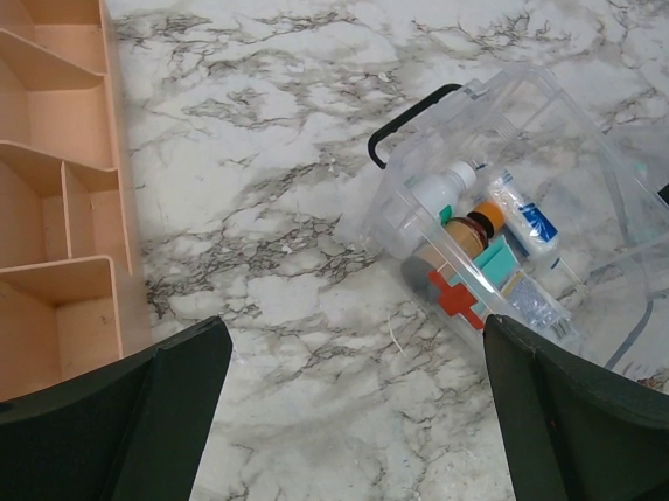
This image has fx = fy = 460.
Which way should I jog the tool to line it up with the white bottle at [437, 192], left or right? right
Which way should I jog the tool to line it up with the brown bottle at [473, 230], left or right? right
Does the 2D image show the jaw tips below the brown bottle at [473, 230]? yes
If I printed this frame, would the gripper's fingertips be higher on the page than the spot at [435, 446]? yes
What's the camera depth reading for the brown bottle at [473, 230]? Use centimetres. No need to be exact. 38
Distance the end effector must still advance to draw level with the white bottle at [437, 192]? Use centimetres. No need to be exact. 21
